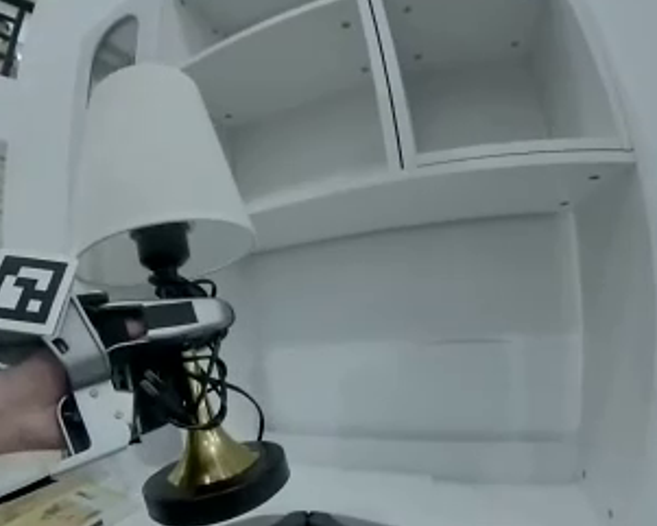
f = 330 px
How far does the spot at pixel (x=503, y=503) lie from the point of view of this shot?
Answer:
Approximately 17.2 in.
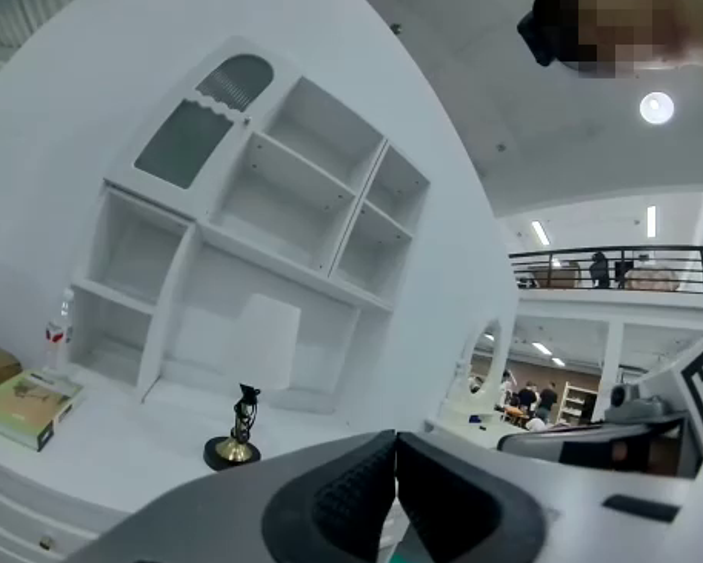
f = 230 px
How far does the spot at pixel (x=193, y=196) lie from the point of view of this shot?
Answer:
Approximately 22.7 in.
